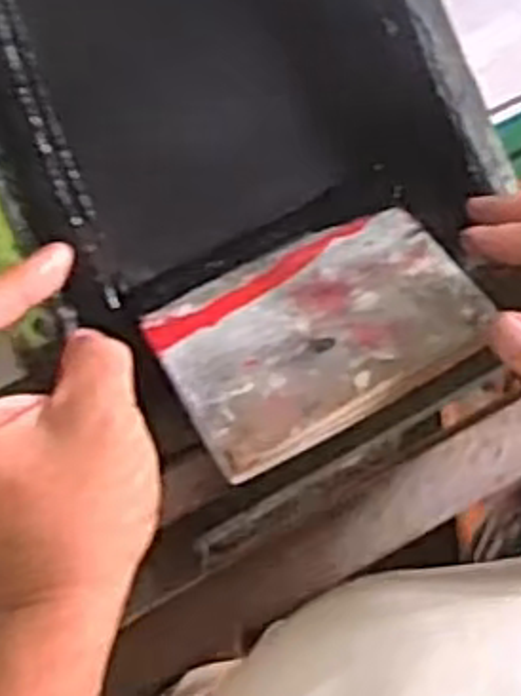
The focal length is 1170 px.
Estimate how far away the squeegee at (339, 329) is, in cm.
48.5
